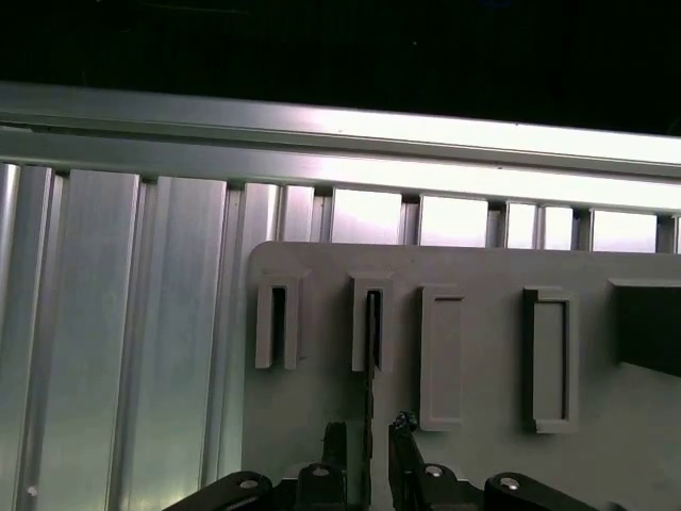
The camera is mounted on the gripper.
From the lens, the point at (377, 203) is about 19 centimetres away.
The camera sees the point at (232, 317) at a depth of 19 centimetres.
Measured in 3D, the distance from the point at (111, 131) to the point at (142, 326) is 9 centimetres.
